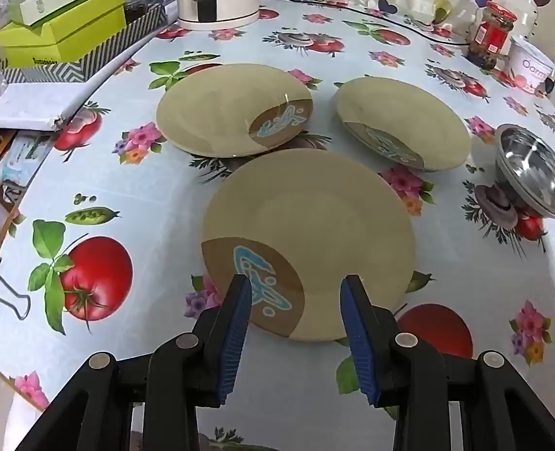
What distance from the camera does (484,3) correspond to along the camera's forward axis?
368 mm

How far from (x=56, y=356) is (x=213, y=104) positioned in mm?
262

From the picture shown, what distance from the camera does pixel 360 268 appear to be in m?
0.198

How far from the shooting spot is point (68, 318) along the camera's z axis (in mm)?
171

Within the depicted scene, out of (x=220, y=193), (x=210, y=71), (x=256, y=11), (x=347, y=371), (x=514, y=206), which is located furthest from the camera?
(x=256, y=11)

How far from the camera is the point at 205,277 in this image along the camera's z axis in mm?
195

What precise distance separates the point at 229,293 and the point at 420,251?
0.538ft

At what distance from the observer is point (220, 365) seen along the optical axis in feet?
0.239

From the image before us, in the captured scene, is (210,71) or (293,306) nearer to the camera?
(293,306)

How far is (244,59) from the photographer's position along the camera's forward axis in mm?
341

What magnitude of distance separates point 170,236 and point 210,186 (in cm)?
5.2

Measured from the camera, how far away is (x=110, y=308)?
0.587 ft

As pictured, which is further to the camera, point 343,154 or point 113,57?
point 113,57

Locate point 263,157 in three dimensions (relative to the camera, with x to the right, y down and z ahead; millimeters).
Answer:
(-11, -53, 231)

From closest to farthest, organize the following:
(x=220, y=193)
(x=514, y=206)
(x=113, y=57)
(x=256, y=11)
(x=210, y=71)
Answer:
1. (x=220, y=193)
2. (x=514, y=206)
3. (x=210, y=71)
4. (x=113, y=57)
5. (x=256, y=11)

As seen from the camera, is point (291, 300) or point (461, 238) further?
point (461, 238)

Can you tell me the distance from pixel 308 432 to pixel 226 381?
0.365 ft

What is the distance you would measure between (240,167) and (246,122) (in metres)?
0.061

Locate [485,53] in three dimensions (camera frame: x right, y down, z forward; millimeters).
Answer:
(384, -315, 385)

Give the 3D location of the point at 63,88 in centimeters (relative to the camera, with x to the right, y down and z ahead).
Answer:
(-31.4, -19.1, 31.7)

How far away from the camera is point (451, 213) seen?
0.229 meters

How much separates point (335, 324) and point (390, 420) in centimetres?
7.5

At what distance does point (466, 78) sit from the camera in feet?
1.230
